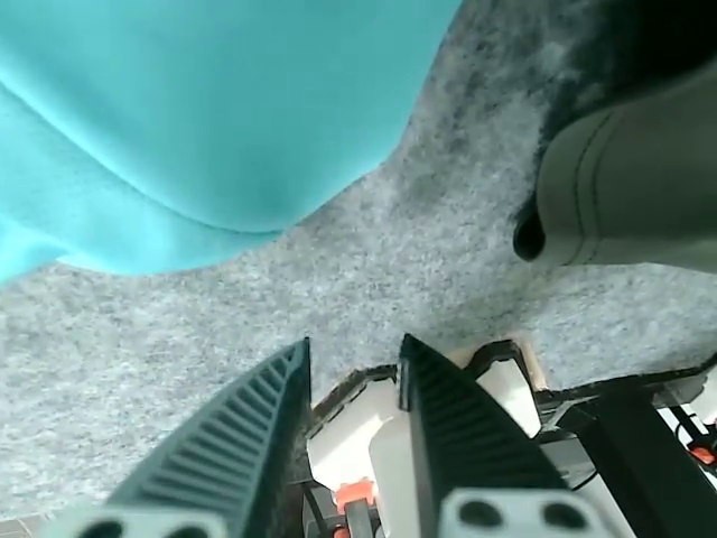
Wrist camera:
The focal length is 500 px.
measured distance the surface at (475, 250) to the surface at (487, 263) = 0.4 in
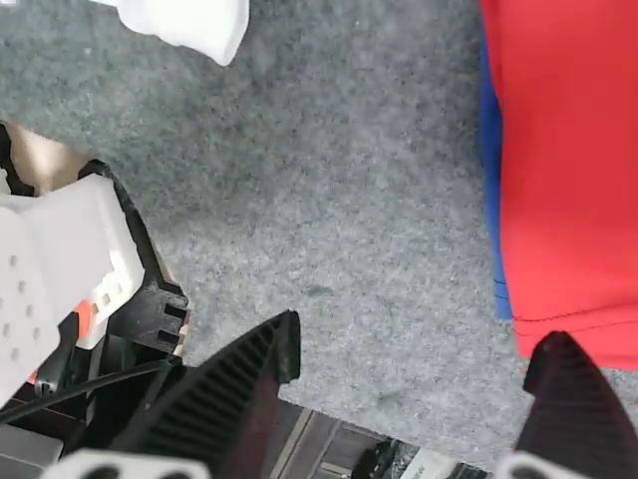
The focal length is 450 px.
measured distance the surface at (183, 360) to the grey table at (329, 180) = 5.1 in
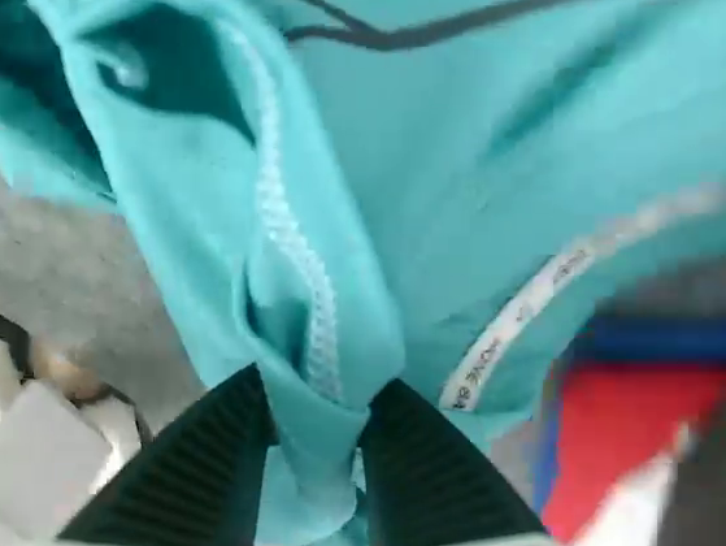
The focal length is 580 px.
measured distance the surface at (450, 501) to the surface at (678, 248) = 4.4 in
